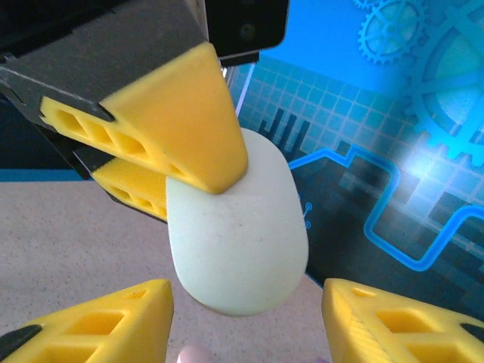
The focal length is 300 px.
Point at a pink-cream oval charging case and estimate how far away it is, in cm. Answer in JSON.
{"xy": [239, 240], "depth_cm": 8.1}
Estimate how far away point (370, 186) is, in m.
0.588
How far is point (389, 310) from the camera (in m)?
0.069
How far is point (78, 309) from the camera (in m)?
0.071
